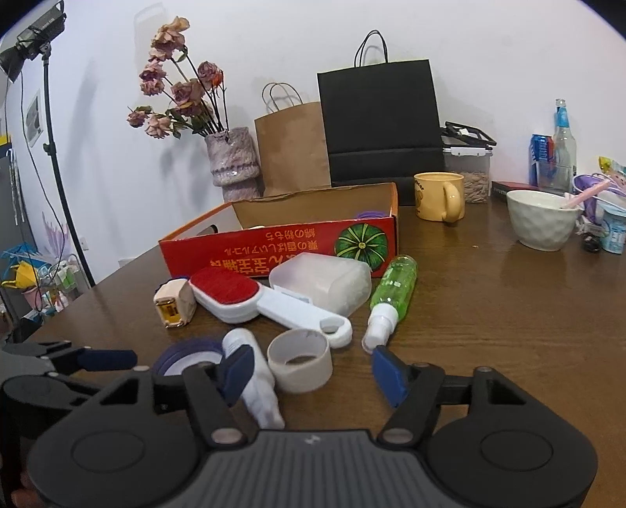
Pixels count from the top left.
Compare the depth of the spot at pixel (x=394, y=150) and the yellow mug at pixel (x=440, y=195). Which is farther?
The spot at pixel (x=394, y=150)

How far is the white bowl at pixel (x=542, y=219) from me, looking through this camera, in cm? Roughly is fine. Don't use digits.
Twenty-eight centimetres

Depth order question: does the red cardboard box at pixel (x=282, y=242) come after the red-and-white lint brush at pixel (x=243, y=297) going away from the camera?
Yes

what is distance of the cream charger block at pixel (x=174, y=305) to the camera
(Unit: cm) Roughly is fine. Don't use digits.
Twenty-nine centimetres

